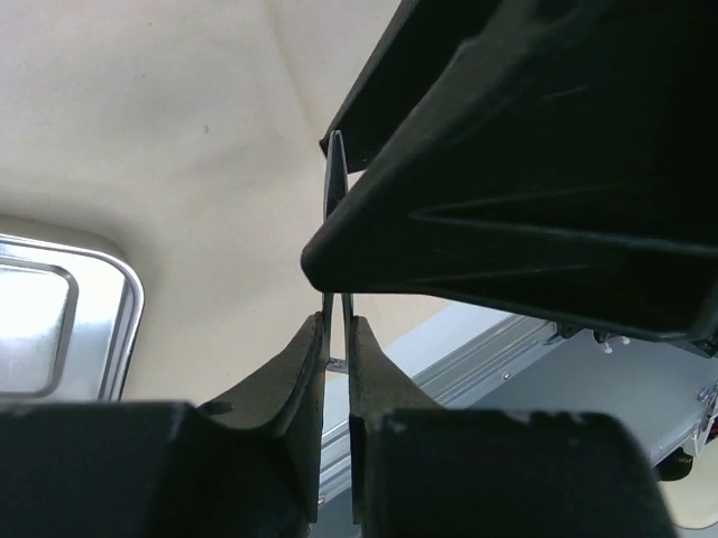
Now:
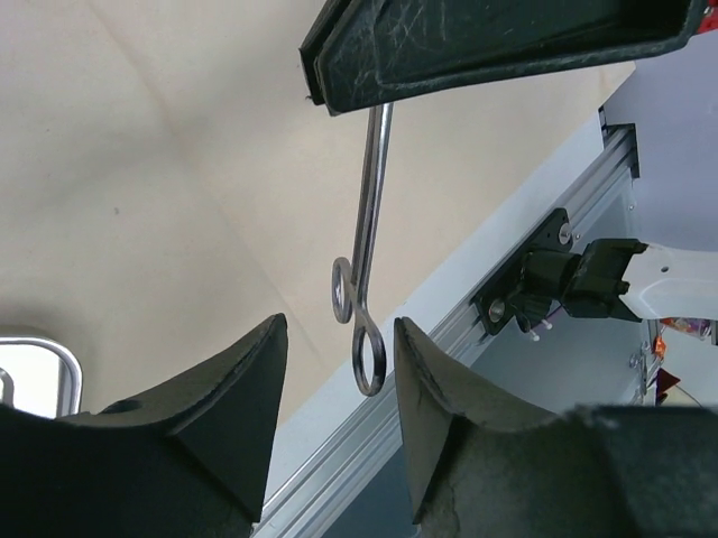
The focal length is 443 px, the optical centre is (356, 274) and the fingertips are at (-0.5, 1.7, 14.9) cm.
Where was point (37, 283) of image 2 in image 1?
[114, 192]
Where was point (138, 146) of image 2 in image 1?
[240, 58]
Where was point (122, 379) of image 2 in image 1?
[182, 306]
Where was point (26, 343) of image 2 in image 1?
[95, 257]
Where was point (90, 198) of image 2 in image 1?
[181, 110]
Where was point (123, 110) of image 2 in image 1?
[232, 12]
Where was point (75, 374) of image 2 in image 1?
[138, 297]
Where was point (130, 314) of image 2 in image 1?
[201, 242]
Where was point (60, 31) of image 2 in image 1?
out of view
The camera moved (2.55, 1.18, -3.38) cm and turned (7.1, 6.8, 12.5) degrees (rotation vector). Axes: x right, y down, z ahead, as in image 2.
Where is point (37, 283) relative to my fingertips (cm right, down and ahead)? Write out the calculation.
Match in image 1: (114, 192)
Lens distortion: small
Without the rotation = (114, 192) rotated by (-7.1, -6.8, -12.5) degrees = (36, 307)
Disparity in y = 307 - 283 = 24 px
Pixels from centre = 307 - 274 = 33 px
Depth = (focal length * move down - pixels from centre * move ahead) / disparity = (443 * 1.18 - 33 * (-3.38)) / 24 = (522.74 - (-111.54)) / 24 = 634.28 / 24 = 26.4 cm
Right of the camera ≈ -19.3 cm
Down from the camera ≈ 0.5 cm
From the fingertips = (right, down, depth) - fingertips = (-19.3, 0.5, 26.4) - (-0.5, 1.7, 14.9) = (-18.8, -1.2, 11.5) cm
If I closed now, would that point be between the fingertips? no
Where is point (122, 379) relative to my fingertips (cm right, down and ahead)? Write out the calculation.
Match in image 1: (182, 306)
Lens distortion: small
Without the rotation = (182, 306) rotated by (-7.1, -6.8, -12.5) degrees = (132, 411)
Disparity in y = 411 - 379 = 32 px
Pixels from centre = 411 - 274 = 137 px
Depth = (focal length * move down - pixels from centre * move ahead) / disparity = (443 * 1.18 - 137 * (-3.38)) / 32 = (522.74 - (-463.06)) / 32 = 985.8 / 32 = 30.8 cm
Right of the camera ≈ -16.5 cm
Down from the camera ≈ 7.4 cm
From the fingertips = (right, down, depth) - fingertips = (-16.5, 7.4, 30.8) - (-0.5, 1.7, 14.9) = (-16.0, 5.7, 15.9) cm
If I closed now, would that point be between the fingertips? no
